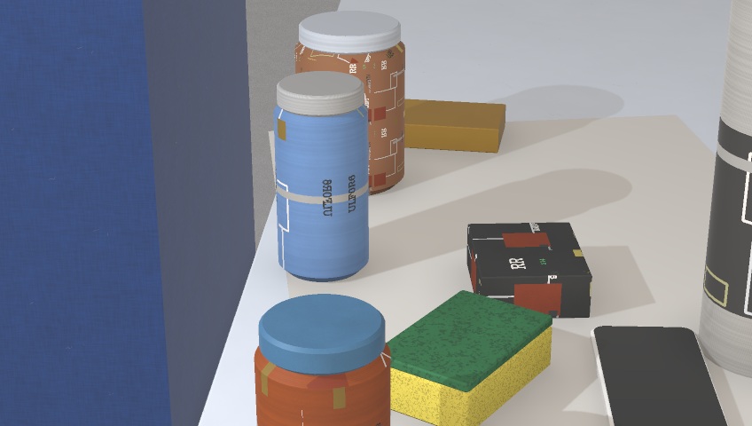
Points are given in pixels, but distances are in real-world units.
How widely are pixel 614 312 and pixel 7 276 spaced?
1188mm

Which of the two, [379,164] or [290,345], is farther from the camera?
[379,164]

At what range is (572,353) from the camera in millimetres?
888

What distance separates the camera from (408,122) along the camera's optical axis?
4.046 ft

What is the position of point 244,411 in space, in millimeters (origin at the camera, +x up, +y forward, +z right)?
(-118, 825, -78)

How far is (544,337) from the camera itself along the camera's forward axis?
2.804 feet

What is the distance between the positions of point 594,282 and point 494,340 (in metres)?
0.18

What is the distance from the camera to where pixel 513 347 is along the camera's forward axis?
822 millimetres

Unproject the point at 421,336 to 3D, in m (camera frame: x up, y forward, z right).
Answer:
(-0.074, 0.835, 0.027)

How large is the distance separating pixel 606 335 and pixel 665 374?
5.9 cm

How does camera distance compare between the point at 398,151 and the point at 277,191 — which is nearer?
the point at 277,191

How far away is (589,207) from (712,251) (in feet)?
0.84

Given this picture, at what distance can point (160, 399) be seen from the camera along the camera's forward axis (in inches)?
78.06

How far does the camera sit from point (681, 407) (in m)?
0.81

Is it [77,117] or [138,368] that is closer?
[77,117]

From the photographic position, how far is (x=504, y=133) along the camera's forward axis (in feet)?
4.18

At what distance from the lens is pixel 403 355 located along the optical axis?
2.668 ft

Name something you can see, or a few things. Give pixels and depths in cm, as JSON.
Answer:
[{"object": "sponge", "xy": [466, 359], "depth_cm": 80.8}]
